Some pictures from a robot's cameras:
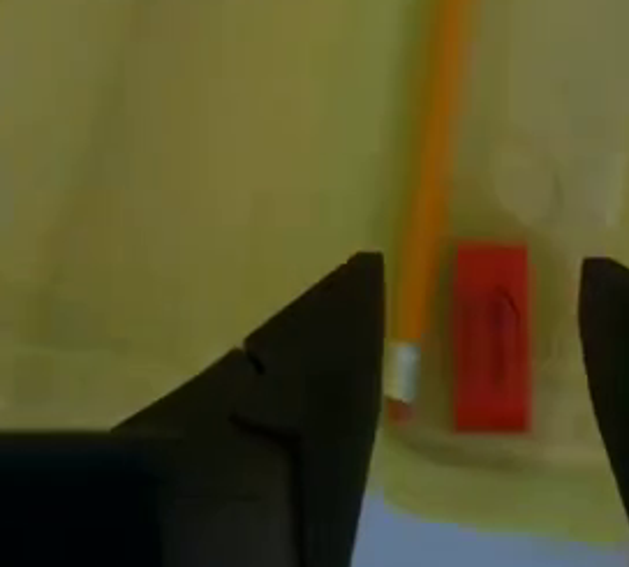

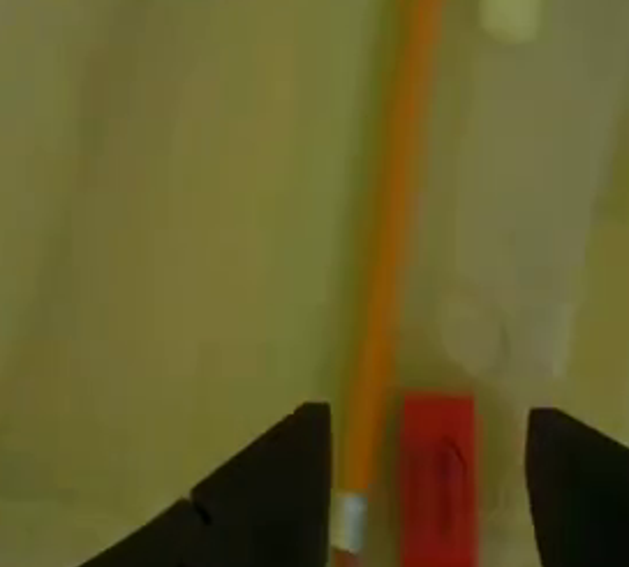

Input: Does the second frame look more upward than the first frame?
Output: yes
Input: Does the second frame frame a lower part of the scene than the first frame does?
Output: no
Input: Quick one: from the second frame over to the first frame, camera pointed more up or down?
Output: down
